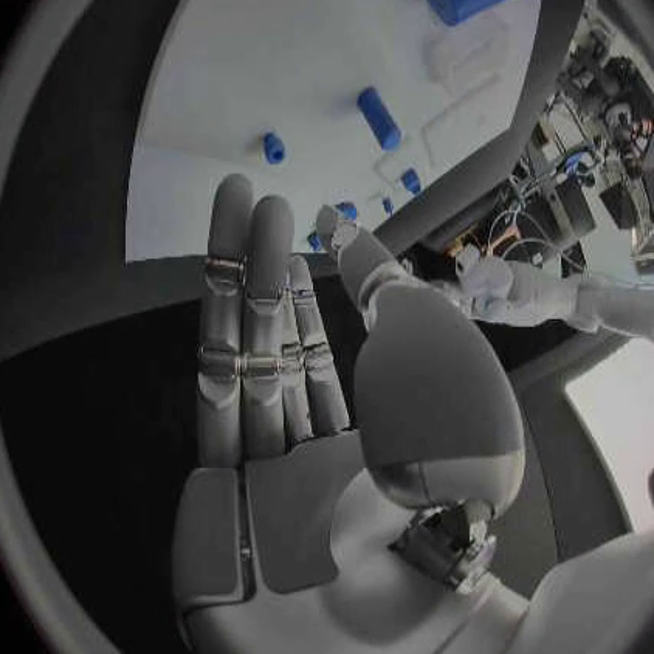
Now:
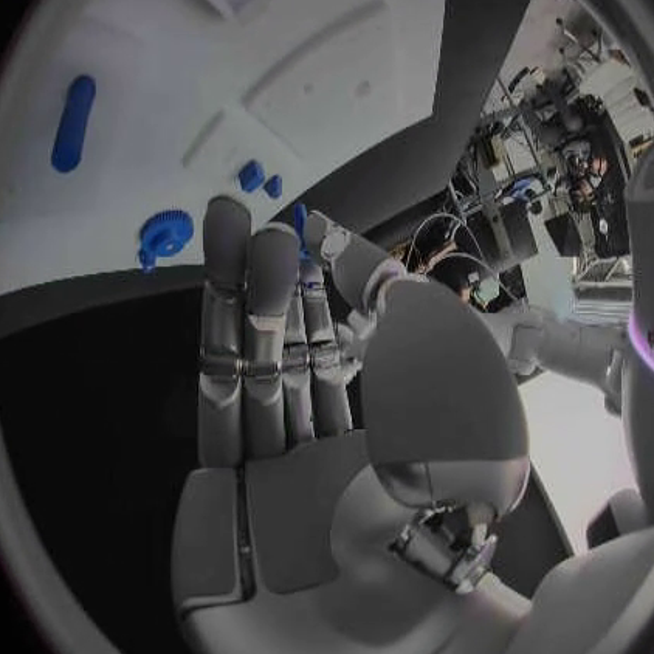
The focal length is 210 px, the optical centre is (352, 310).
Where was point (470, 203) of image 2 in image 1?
[527, 186]
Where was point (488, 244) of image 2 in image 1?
[551, 223]
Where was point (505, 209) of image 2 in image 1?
[561, 187]
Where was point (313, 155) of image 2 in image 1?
[440, 164]
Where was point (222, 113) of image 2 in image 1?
[409, 137]
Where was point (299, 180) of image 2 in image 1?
[424, 183]
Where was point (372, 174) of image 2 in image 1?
[464, 174]
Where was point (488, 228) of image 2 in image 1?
[548, 208]
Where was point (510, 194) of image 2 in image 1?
[564, 171]
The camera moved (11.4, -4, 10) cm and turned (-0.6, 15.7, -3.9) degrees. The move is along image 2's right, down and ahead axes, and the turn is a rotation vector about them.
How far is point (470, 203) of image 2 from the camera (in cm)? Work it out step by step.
Same point in image 1: (527, 186)
Lens distortion: too large to triangulate
Depth by eye ≈ 110.0 cm
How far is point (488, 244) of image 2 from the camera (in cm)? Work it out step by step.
Same point in image 1: (551, 223)
Lens distortion: too large to triangulate
Depth by eye ≈ 108.5 cm
